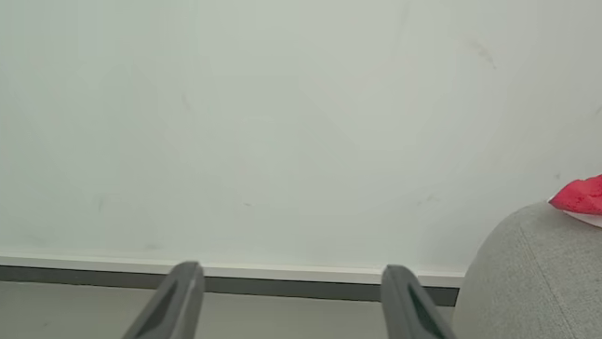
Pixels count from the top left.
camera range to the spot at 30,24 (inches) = 29
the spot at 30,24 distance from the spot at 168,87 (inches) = 9
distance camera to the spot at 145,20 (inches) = 27
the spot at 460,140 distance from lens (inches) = 27
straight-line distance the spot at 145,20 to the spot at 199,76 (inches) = 4
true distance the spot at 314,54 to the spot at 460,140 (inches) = 10
